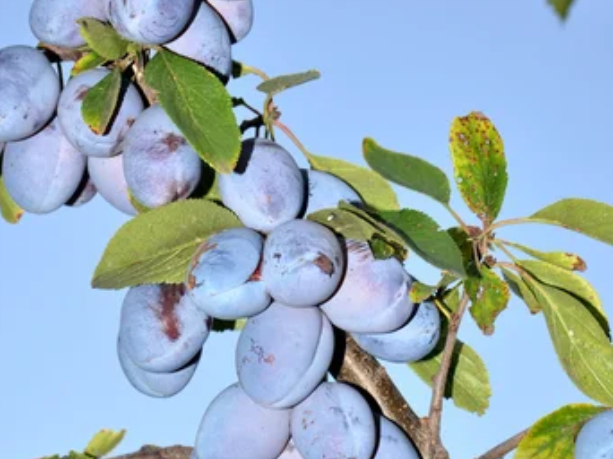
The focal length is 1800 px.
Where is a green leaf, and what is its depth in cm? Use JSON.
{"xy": [160, 244], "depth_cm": 63.3}
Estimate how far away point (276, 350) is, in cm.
62.2
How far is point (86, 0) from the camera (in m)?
0.67
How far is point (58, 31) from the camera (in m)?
0.67
